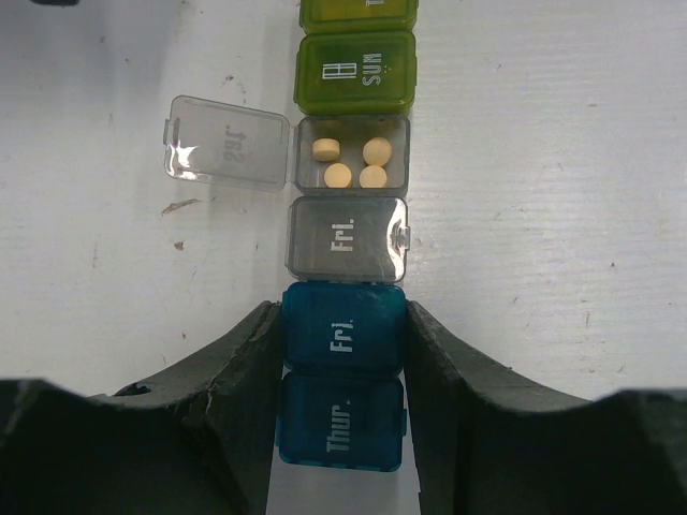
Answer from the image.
If you measured from the camera, would the spot at pixel (292, 367) or the spot at pixel (424, 362) be closer?
The spot at pixel (424, 362).

Please give distance of the spot at pixel (163, 414) from the spot at pixel (510, 26). Answer in centimetres.
About 18.0 cm.

What is the depth value of the spot at pixel (514, 158)? Answer in centimetres.
About 15.7 cm.

Distance of the spot at pixel (377, 234) from the lens? Answer in centimetres.
About 13.5 cm.

Compute the depth of the spot at pixel (510, 26) in camera coordinates. Answer in centimetres.
About 16.3 cm.

